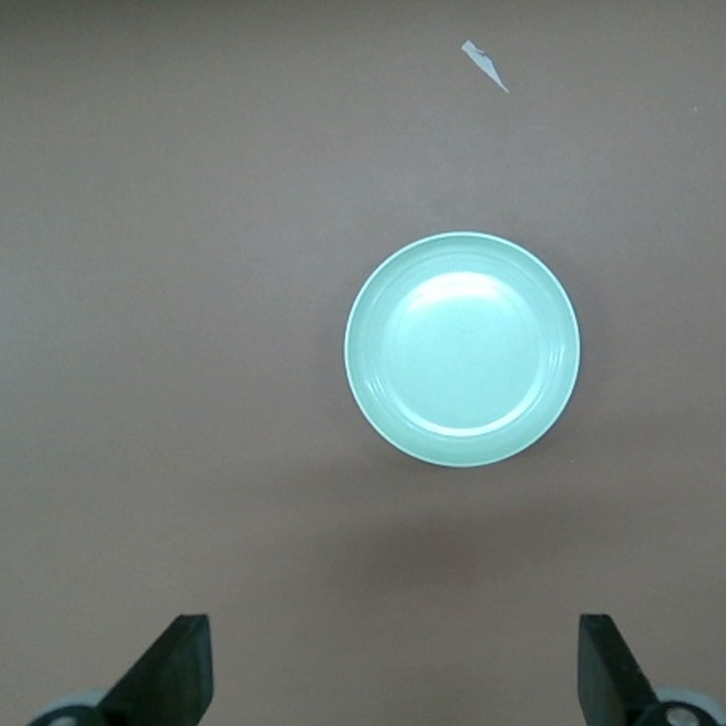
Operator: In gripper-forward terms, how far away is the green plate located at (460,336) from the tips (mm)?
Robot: 383
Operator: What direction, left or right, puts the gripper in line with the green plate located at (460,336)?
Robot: right
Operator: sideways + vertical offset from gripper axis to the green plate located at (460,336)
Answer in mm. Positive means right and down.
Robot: 31, -77
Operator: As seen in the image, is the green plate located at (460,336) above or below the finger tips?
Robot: above
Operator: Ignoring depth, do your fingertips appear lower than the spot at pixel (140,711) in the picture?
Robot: no
